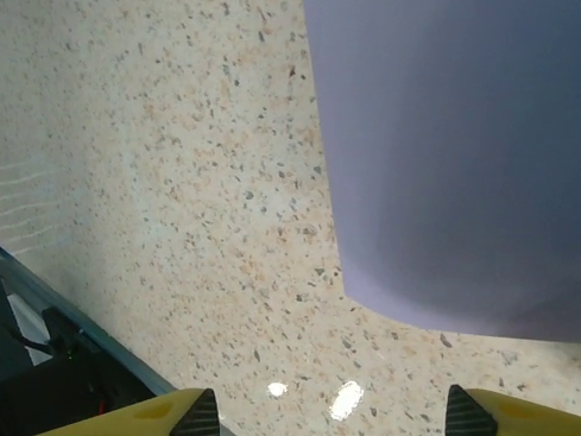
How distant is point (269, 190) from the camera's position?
0.156 m

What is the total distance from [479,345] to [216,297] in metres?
0.123

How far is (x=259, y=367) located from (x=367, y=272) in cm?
9.1

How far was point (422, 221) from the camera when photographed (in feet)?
0.357

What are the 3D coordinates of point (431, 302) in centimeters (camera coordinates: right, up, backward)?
(3.6, -2.1, -11.5)

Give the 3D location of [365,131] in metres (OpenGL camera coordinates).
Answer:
(0.019, 0.021, -0.115)

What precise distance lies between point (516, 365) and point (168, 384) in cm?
23.5

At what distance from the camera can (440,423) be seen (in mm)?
129

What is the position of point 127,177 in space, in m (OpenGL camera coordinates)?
(-0.080, 0.020, -0.236)

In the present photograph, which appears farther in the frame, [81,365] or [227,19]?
[81,365]

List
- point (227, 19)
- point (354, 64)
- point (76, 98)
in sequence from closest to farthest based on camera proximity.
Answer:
point (354, 64)
point (227, 19)
point (76, 98)

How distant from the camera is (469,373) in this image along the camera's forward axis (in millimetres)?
117

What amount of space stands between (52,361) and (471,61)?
15.41 inches

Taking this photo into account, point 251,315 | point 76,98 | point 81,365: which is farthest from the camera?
point 81,365

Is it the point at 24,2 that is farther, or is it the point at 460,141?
the point at 24,2

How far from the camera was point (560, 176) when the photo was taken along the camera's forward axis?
0.085m

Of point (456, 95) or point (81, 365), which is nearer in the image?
point (456, 95)

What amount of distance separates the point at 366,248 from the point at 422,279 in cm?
1.8

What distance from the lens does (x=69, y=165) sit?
294 millimetres

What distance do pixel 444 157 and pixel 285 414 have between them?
0.454 ft

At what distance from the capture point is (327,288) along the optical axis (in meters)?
0.149

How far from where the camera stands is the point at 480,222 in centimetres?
9.8

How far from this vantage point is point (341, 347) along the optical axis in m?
0.152
